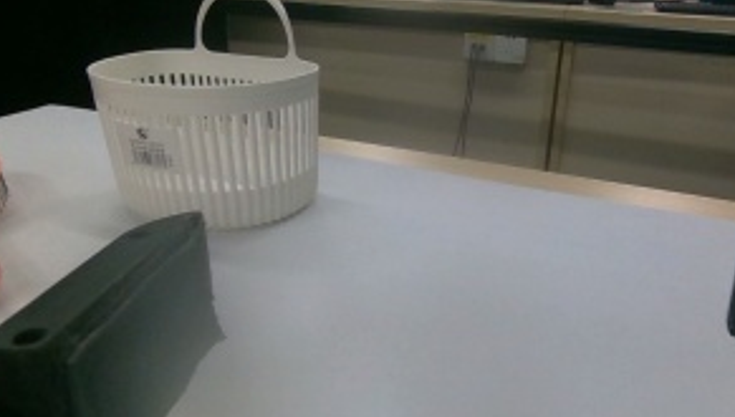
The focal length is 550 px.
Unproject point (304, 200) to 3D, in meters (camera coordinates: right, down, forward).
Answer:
(-0.045, -0.006, 0.410)

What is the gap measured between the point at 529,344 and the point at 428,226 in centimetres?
13.7

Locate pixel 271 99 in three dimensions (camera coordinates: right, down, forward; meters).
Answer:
(-0.060, -0.069, 0.355)

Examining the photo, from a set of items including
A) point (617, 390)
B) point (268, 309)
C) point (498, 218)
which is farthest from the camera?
point (498, 218)

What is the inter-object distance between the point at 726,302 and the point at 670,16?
118.7 cm

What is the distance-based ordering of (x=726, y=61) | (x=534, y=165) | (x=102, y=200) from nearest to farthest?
(x=102, y=200) → (x=726, y=61) → (x=534, y=165)

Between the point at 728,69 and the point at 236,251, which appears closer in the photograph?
the point at 236,251

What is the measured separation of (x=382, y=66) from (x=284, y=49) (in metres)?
0.31

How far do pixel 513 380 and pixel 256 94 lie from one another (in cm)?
22.5

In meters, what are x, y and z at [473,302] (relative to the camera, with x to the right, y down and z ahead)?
(0.059, 0.052, 0.302)

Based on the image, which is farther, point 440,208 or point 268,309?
point 440,208

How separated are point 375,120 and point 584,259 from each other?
4.647ft

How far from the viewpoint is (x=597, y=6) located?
4.683 feet

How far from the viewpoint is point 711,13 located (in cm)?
129.4

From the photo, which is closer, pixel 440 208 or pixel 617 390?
pixel 617 390

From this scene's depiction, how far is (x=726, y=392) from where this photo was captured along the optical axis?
0.23m

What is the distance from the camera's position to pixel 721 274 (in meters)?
0.32

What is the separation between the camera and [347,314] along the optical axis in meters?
0.29

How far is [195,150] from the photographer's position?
0.35m

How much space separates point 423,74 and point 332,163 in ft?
3.79

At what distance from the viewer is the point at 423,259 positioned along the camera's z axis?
0.34 meters

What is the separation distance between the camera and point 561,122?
1.50 metres

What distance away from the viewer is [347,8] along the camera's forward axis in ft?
5.22
